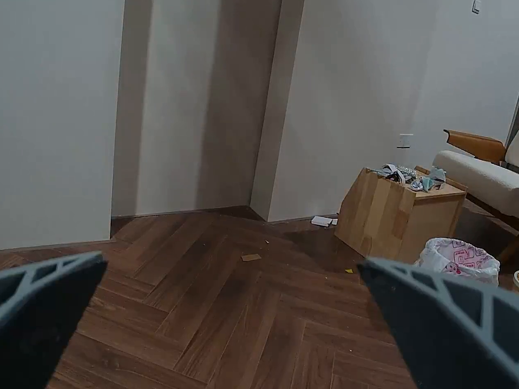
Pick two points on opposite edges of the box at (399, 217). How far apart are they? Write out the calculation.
True size ≈ 52.8 cm
Edge pixels: (340, 208), (454, 227)
Size in the image = √((454 - 340)² + (227 - 208)²) = 116 px
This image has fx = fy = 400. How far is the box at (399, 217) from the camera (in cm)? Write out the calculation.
Distance from the camera = focal length × true size / size in the image = 400 × 52.8 / 116 = 182.1 cm
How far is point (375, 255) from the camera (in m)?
1.74
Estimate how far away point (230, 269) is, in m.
1.56
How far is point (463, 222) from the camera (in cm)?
233.7
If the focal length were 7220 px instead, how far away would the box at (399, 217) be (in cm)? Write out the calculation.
Distance from the camera = focal length × true size / size in the image = 7220 × 52.8 / 116 = 3286.3 cm
